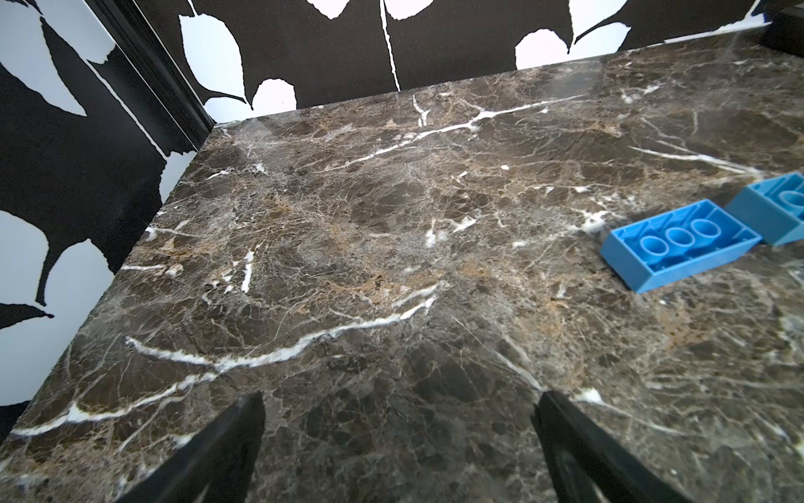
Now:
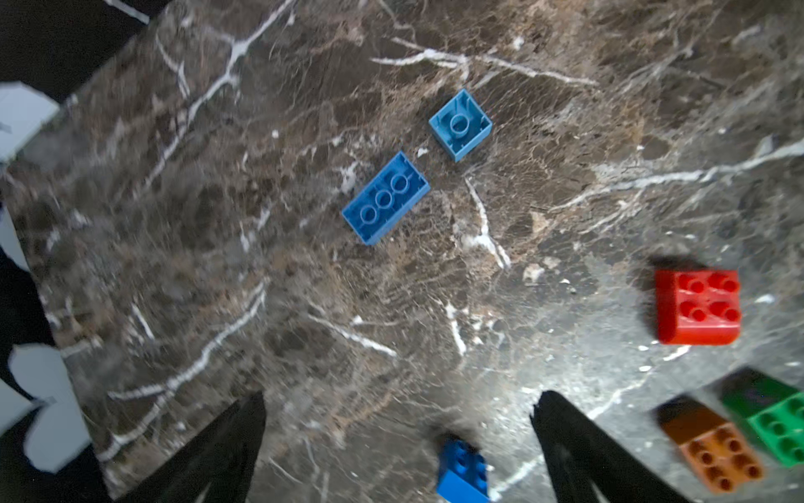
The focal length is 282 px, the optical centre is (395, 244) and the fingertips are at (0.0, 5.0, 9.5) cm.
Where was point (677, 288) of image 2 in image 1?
out of view
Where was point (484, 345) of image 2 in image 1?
out of view
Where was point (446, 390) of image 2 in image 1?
out of view
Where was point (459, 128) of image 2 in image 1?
[795, 202]
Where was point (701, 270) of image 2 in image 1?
out of view
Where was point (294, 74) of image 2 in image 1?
[539, 137]
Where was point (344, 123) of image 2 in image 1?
[592, 179]
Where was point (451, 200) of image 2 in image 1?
[768, 287]
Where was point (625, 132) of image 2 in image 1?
out of view
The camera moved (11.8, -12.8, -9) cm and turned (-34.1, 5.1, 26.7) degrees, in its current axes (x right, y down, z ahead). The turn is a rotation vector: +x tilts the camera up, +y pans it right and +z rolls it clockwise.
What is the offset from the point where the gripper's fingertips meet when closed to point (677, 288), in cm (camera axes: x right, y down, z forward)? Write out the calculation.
Same point in image 1: out of view, so can't triangulate
Depth: about 17.5 cm
Right of the camera: about 17.6 cm
Down from the camera: about 2.6 cm
Offset = (right, down, depth) - fingertips = (17.6, 2.6, 17.5) - (0.0, 5.0, 9.5) = (17.6, -2.4, 8.0) cm
Between the fingers? no
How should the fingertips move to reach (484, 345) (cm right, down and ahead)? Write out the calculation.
Same point in image 1: out of view, so can't triangulate
Depth: about 21.9 cm
Right of the camera: about 7.0 cm
Down from the camera: about 7.4 cm
Offset = (right, down, depth) - fingertips = (7.0, 7.4, 21.9) - (0.0, 5.0, 9.5) = (7.0, 2.4, 12.4) cm
Between the fingers? no
